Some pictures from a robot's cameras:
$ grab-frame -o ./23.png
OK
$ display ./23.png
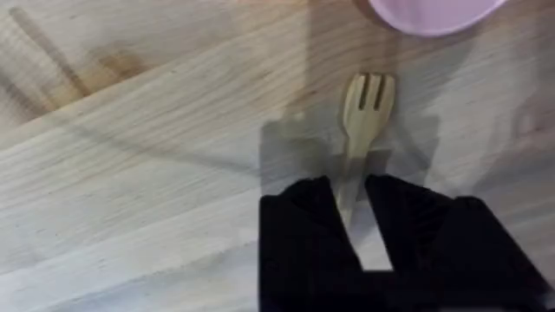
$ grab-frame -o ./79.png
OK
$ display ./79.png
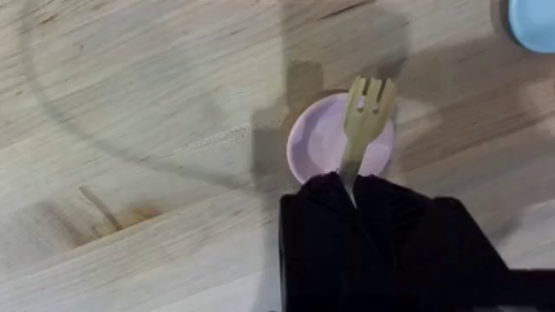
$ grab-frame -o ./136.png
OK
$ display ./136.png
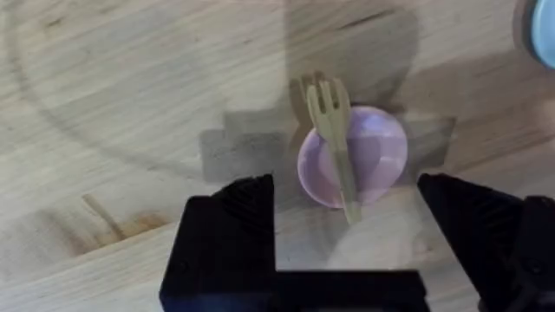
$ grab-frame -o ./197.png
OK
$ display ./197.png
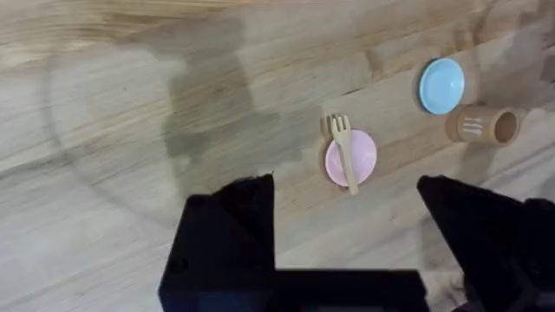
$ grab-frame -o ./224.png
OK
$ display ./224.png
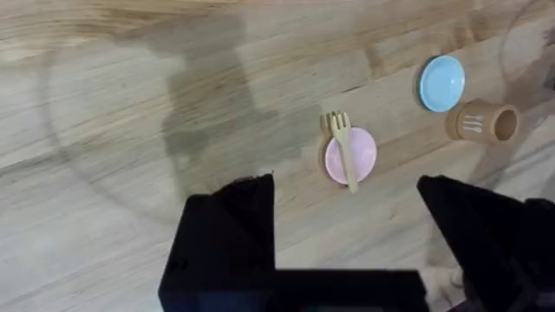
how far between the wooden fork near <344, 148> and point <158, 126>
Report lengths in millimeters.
239 millimeters.

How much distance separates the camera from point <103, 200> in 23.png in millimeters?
202 millimeters.

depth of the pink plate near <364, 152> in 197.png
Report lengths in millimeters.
442 millimeters.

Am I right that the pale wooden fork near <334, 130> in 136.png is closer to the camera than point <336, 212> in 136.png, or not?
Yes.

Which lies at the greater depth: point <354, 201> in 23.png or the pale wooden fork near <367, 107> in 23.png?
Point <354, 201> in 23.png.

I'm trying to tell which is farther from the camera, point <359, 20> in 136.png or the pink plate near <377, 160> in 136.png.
The pink plate near <377, 160> in 136.png.

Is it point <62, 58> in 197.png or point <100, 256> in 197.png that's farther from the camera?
Point <100, 256> in 197.png.

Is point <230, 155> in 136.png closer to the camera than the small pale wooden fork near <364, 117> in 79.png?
No.

